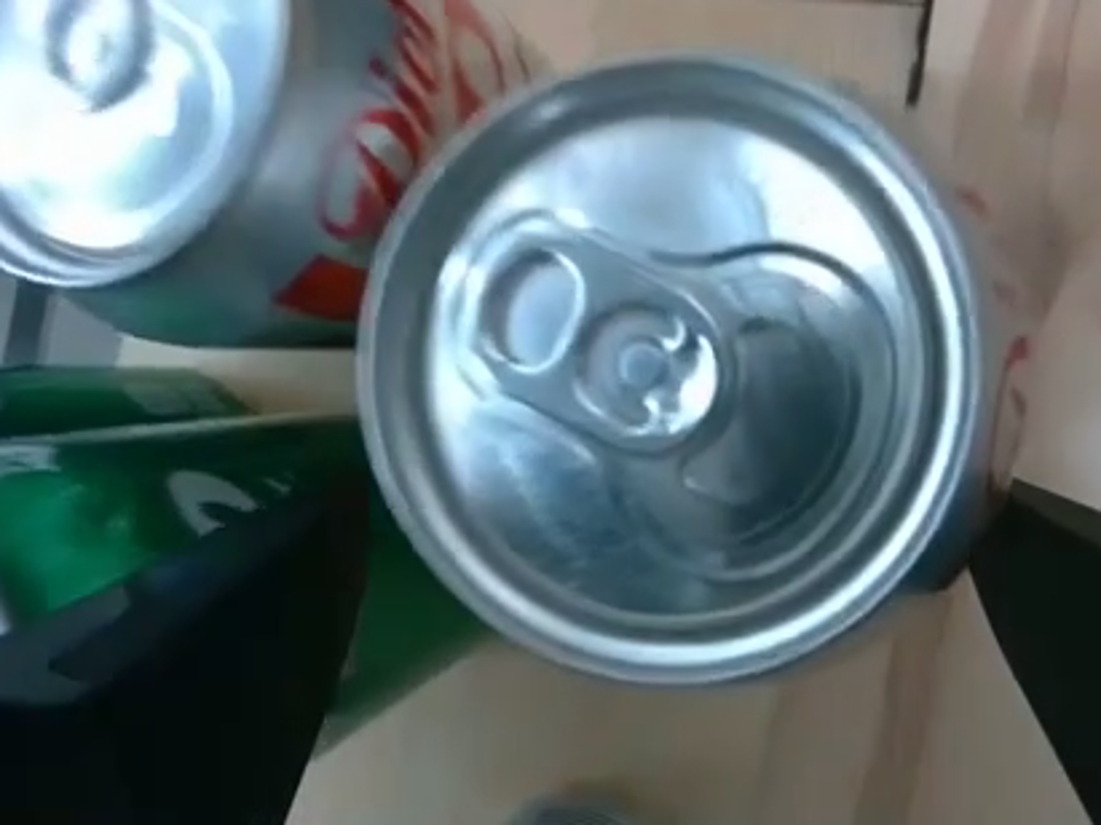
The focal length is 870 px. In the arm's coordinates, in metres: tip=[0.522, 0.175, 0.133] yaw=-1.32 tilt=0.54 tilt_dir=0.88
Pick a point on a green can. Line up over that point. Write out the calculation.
Green can: pixel (57, 510)
Going straight down, the gripper lands at: (671, 507)
Offset right in the picture ≈ -0.073 m
Offset up in the picture ≈ -0.001 m
Picture right, in the arm's axes = (cos(yaw), sin(yaw)) = (cos(-1.32), sin(-1.32)) = (0.248, -0.969)
Picture up, in the arm's axes = (-sin(yaw), cos(yaw)) = (0.969, 0.248)
Move = offset right * picture right + offset up * picture up = -0.073 * (0.248, -0.969) + (-0.001) * (0.969, 0.248) = (-0.019, 0.070) m
New position = tip + move = (0.522, 0.175) + (-0.019, 0.070) = (0.503, 0.245) m
Distance to move = sqrt((-0.019)^2 + 0.070^2) = 0.073 m
Already lined up (within 0.02 m)? 0.073 >= 0.02, so no
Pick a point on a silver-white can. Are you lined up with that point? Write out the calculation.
Silver-white can: pixel (695, 349)
Going straight down, the gripper lands at: (671, 507)
Offset right in the picture ≈ 0.011 m
Offset up in the picture ≈ 0.017 m
Picture right, in the arm's axes = (cos(yaw), sin(yaw)) = (cos(-1.32), sin(-1.32)) = (0.248, -0.969)
Picture up, in the arm's axes = (-sin(yaw), cos(yaw)) = (0.969, 0.248)
Move = offset right * picture right + offset up * picture up = 0.011 * (0.248, -0.969) + 0.017 * (0.969, 0.248) = (0.019, -0.006) m
New position = tip + move = (0.522, 0.175) + (0.019, -0.006) = (0.541, 0.169) m
Distance to move = sqrt(0.019^2 + (-0.006)^2) = 0.01992 m
Lined up (within 0.02 m)? 0.01992 < 0.02, so yes
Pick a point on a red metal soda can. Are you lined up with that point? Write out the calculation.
Red metal soda can: pixel (204, 54)
Going straight down, the gripper lands at: (671, 507)
Offset right in the picture ≈ -0.040 m
Offset up in the picture ≈ 0.048 m
Picture right, in the arm's axes = (cos(yaw), sin(yaw)) = (cos(-1.32), sin(-1.32)) = (0.248, -0.969)
Picture up, in the arm's axes = (-sin(yaw), cos(yaw)) = (0.969, 0.248)
Move = offset right * picture right + offset up * picture up = -0.040 * (0.248, -0.969) + 0.048 * (0.969, 0.248) = (0.037, 0.051) m
New position = tip + move = (0.522, 0.175) + (0.037, 0.051) = (0.559, 0.226) m
Distance to move = sqrt(0.037^2 + 0.051^2) = 0.063 m
Lined up (within 0.02 m)? 0.063 >= 0.02, so no
